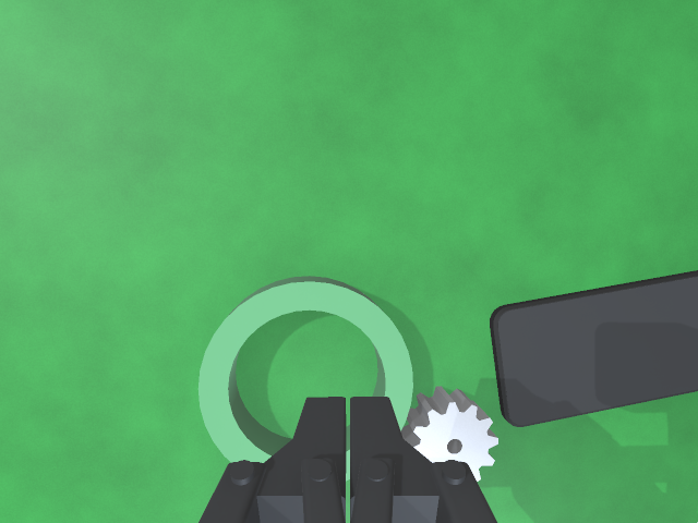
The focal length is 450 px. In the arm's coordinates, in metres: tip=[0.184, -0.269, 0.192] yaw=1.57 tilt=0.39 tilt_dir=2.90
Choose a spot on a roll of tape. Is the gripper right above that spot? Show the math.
Roll of tape: at (269, 304)
Spot straight below the gripper: (324, 319)
Gap right in the picture: about -0.027 m
Gap up in the picture: about 0.013 m
Picture right, in the arm's axes = (cos(yaw), sin(yaw)) = (cos(1.57), sin(1.57)) = (0.001, 1.000)
Picture up, in the arm's axes = (-sin(yaw), cos(yaw)) = (-1.000, 0.001)
Move = gap right * picture right + gap up * picture up = -0.027 * (0.001, 1.000) + 0.013 * (-1.000, 0.001) = (-0.013, -0.027) m
Target = tip + move = (0.184, -0.269) + (-0.013, -0.027) = (0.171, -0.296) m
Distance to move = sqrt((-0.013)^2 + (-0.027)^2) = 0.030 m
Lined up (within 0.02 m)? 0.030 >= 0.02, so no
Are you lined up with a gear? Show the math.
Gear: at (448, 424)
Spot straight below the gripper: (324, 319)
Gap right in the picture: about 0.061 m
Gap up in the picture: about -0.050 m
Picture right, in the arm's axes = (cos(yaw), sin(yaw)) = (cos(1.57), sin(1.57)) = (0.001, 1.000)
Picture up, in the arm's axes = (-sin(yaw), cos(yaw)) = (-1.000, 0.001)
Move = gap right * picture right + gap up * picture up = 0.061 * (0.001, 1.000) + (-0.050) * (-1.000, 0.001) = (0.050, 0.061) m
Target = tip + move = (0.184, -0.269) + (0.050, 0.061) = (0.234, -0.208) m
Distance to move = sqrt(0.050^2 + 0.061^2) = 0.079 m
Lined up (within 0.02 m)? 0.079 >= 0.02, so no
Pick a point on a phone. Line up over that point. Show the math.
Phone: at (596, 349)
Spot straight below the gripper: (324, 319)
Gap right in the picture: about 0.150 m
Gap up in the picture: about -0.018 m
Picture right, in the arm's axes = (cos(yaw), sin(yaw)) = (cos(1.57), sin(1.57)) = (0.001, 1.000)
Picture up, in the arm's axes = (-sin(yaw), cos(yaw)) = (-1.000, 0.001)
Move = gap right * picture right + gap up * picture up = 0.150 * (0.001, 1.000) + (-0.018) * (-1.000, 0.001) = (0.018, 0.150) m
Target = tip + move = (0.184, -0.269) + (0.018, 0.150) = (0.202, -0.119) m
Distance to move = sqrt(0.018^2 + 0.150^2) = 0.151 m
Lined up before the move (within 0.02 m)? 0.151 >= 0.02, so no
